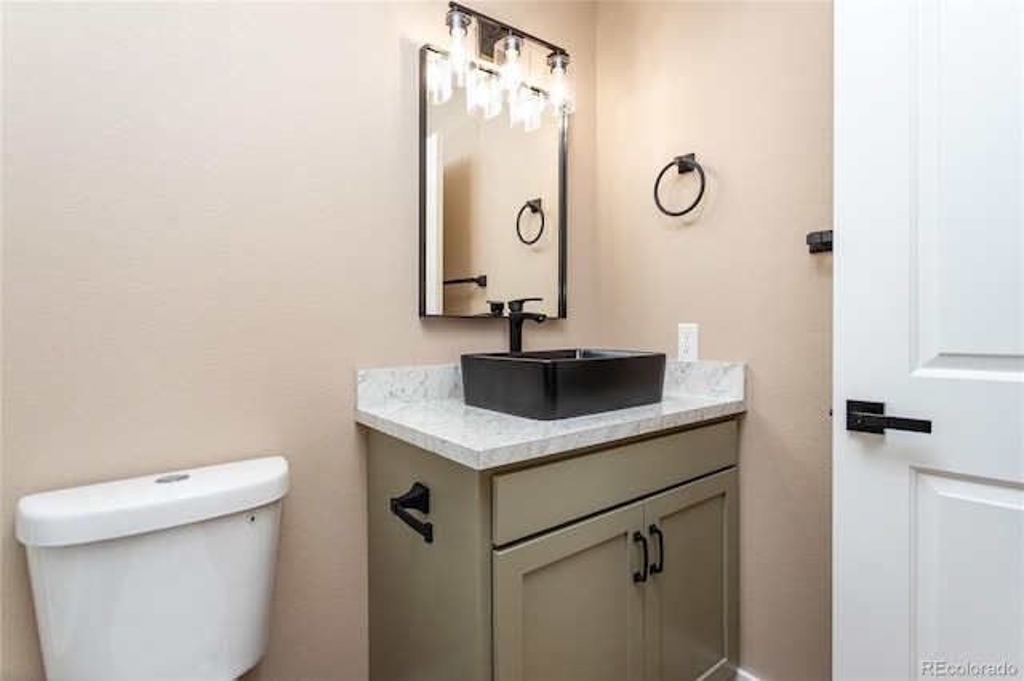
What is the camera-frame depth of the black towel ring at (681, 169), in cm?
148.8
